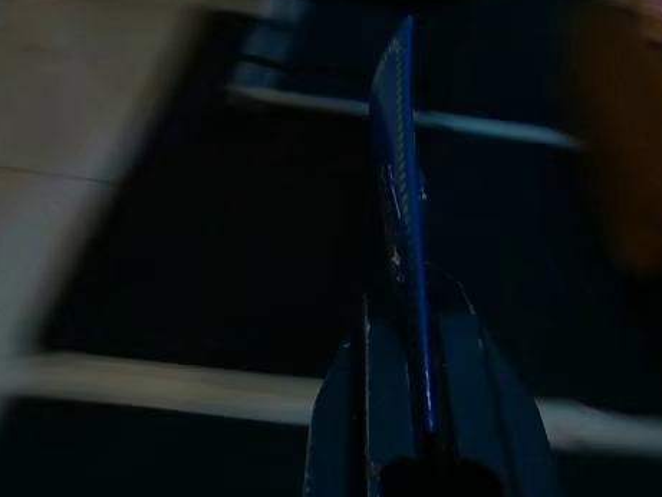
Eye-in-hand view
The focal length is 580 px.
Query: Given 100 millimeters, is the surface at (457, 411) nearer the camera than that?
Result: yes
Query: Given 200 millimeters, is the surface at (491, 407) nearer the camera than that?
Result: yes
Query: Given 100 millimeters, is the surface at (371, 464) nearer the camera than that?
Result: yes
